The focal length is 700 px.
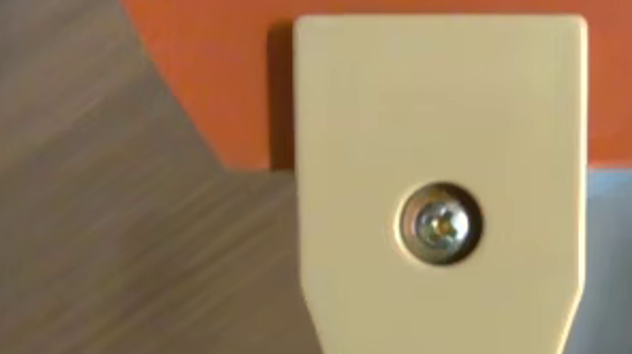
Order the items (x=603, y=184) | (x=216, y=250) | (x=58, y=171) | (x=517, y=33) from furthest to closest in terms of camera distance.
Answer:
(x=58, y=171)
(x=216, y=250)
(x=603, y=184)
(x=517, y=33)

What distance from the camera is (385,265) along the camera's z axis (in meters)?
0.07

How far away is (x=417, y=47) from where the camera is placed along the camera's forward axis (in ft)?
0.23

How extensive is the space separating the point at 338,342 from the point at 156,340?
245 mm

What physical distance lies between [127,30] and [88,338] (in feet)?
0.45

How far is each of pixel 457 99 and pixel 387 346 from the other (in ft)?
0.09

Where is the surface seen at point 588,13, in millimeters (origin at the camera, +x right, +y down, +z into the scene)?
(28, -17, 69)

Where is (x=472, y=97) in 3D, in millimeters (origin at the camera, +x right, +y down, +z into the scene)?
(16, -8, 69)

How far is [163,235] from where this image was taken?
31.4 centimetres

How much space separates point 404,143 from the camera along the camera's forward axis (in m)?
0.07

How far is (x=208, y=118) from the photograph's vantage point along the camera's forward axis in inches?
3.13

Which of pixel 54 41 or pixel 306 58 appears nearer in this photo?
pixel 306 58

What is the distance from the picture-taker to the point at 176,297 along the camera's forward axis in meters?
0.31

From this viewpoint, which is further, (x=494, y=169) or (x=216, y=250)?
(x=216, y=250)

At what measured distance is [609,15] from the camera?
69 mm

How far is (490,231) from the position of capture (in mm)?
70

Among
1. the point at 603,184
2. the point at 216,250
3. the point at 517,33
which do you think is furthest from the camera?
the point at 216,250

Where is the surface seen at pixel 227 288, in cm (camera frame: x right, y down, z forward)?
(-3.6, 4.8, 30.4)

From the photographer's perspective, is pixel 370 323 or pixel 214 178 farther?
pixel 214 178

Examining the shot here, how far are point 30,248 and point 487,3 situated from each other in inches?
11.48

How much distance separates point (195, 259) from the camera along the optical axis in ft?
1.01

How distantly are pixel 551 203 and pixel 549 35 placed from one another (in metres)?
0.02

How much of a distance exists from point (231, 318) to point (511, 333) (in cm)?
24.0
